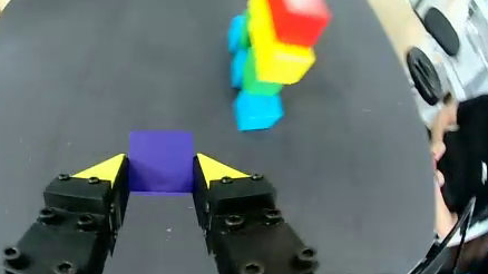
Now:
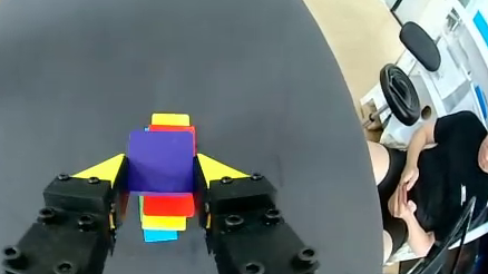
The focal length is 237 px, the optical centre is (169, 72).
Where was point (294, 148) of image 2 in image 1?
[356, 63]
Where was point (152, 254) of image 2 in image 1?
[248, 148]
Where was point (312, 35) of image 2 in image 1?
out of view
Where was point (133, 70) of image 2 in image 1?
out of view
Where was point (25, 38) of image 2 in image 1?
out of view
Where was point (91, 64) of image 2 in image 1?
out of view
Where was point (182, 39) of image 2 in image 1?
out of view
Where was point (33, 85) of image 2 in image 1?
out of view
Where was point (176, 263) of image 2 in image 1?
[273, 159]
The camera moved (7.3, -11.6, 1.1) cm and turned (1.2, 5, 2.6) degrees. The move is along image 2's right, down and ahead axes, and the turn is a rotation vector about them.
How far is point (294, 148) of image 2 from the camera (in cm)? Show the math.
In image 1: (356, 63)
Lens distortion: too large to triangulate
Depth by eye: about 26.1 cm
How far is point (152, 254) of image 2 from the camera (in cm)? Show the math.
In image 1: (248, 148)
Lens distortion: too large to triangulate
Depth by eye: about 18.6 cm
